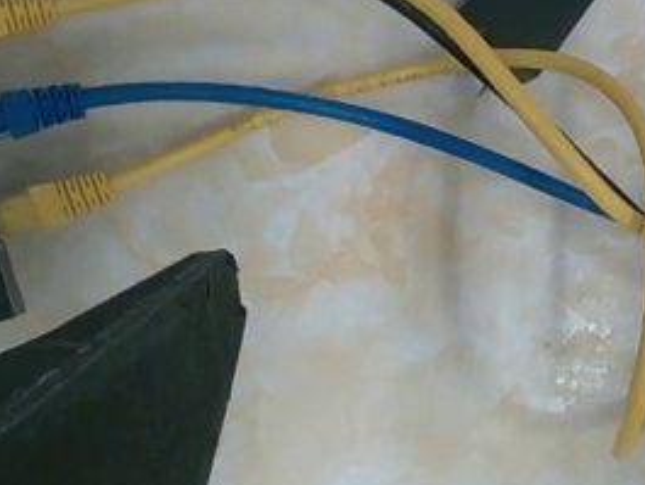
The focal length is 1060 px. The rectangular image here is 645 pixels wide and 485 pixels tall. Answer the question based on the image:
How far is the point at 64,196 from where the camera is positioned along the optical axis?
0.331 meters

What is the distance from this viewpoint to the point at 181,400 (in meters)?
0.135

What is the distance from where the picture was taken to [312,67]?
35.6cm

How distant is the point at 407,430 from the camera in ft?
1.180

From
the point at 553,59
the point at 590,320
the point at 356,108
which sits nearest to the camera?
the point at 553,59

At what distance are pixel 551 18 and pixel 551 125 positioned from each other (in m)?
0.078

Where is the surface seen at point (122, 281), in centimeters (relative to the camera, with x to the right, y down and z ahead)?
(-6.0, 1.1, 34.8)

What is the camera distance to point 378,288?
1.176ft

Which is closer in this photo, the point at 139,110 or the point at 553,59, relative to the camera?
the point at 553,59

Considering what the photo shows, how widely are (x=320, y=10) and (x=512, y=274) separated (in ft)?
0.366

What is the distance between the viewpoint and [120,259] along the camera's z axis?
0.348 meters

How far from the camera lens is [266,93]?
1.108 ft

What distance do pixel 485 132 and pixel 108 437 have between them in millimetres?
266

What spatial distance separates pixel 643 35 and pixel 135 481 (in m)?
0.302

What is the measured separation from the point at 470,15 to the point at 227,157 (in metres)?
0.091

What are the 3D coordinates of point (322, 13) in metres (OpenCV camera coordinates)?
(0.001, -0.077, 0.356)

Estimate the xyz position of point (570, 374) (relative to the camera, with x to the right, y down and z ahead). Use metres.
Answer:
(0.088, 0.046, 0.367)

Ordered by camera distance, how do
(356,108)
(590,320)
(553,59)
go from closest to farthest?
(553,59), (356,108), (590,320)

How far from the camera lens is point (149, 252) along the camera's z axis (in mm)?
349

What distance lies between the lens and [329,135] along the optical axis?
357mm

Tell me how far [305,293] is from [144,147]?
6.9 cm
